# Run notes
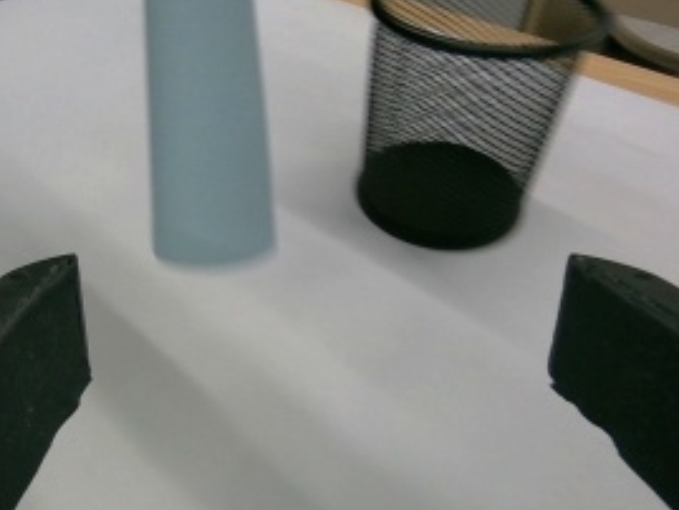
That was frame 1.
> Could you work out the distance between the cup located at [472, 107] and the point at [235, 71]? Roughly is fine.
11 centimetres
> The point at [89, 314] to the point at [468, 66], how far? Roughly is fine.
17 centimetres
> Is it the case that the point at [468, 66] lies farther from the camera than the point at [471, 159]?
no
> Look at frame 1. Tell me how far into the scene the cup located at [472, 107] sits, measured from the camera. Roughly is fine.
21 centimetres
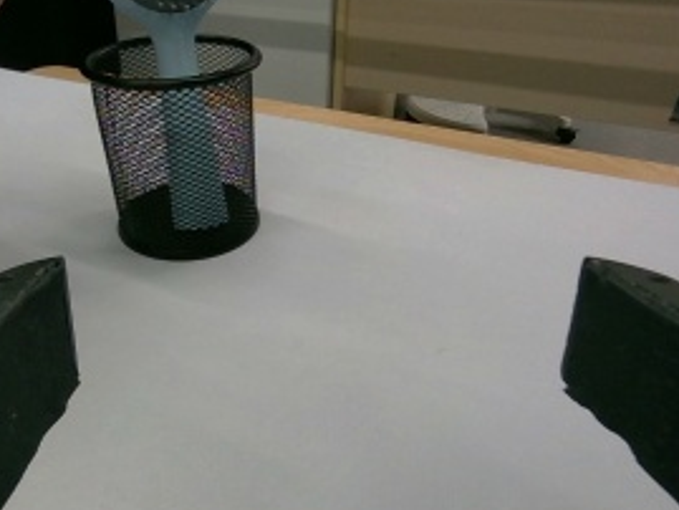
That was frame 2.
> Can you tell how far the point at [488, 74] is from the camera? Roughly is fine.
140 centimetres
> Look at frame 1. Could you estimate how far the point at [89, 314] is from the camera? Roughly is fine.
22 centimetres
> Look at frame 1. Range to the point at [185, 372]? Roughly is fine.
20 centimetres
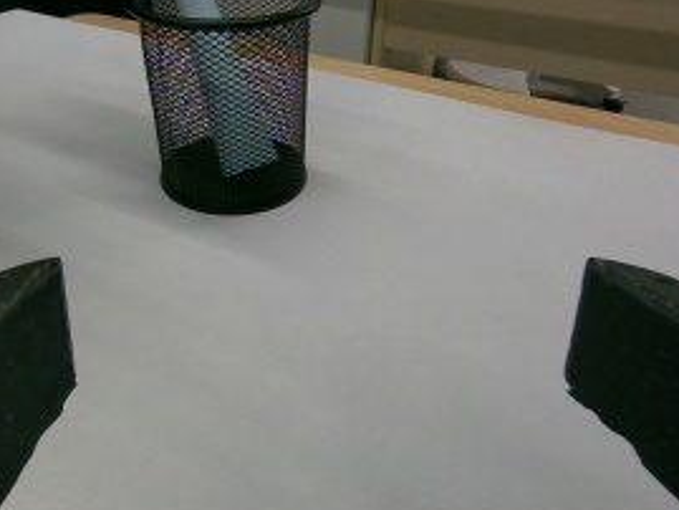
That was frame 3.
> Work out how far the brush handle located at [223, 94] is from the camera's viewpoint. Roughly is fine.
24 centimetres
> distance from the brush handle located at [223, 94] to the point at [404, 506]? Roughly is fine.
18 centimetres
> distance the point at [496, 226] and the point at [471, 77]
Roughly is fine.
177 centimetres
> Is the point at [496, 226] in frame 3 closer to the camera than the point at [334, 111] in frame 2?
yes
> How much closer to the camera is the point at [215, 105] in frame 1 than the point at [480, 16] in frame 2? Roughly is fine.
121 centimetres
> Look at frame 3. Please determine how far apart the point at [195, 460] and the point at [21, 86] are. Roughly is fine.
37 centimetres
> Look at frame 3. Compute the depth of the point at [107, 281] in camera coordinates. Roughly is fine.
23 centimetres
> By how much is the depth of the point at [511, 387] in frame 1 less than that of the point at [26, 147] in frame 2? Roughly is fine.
19 centimetres
